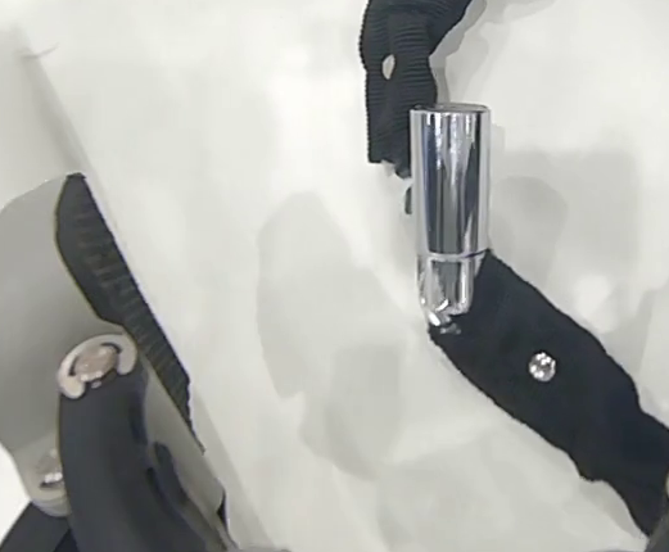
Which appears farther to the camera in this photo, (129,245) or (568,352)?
(129,245)

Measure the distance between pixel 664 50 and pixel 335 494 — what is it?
0.526 ft

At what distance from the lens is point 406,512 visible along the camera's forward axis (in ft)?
0.59

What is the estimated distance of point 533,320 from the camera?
0.499ft

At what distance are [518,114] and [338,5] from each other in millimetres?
70

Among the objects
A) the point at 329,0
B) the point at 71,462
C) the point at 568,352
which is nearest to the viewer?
the point at 71,462

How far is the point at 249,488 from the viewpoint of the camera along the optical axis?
0.20 m

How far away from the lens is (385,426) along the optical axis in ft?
0.60

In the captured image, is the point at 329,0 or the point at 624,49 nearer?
the point at 624,49

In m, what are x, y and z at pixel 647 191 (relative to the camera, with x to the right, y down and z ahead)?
(0.087, -0.023, 0.160)

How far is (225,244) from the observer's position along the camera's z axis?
0.20 meters

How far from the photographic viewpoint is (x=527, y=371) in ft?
0.51

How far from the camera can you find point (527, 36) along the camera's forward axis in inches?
6.79

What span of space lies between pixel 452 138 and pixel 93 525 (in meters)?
0.10

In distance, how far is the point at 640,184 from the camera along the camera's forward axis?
6.32 inches

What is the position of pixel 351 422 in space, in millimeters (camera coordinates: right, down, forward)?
(5, 42, 186)

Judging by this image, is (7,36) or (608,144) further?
(7,36)

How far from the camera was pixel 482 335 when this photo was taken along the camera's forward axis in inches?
6.04

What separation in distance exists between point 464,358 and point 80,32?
7.05 inches

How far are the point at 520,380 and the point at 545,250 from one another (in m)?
0.04

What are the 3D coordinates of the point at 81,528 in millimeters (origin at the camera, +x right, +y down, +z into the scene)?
(-28, 28, 77)

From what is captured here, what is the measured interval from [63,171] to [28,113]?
23 mm

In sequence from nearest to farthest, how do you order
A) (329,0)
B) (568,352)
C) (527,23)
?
1. (568,352)
2. (527,23)
3. (329,0)
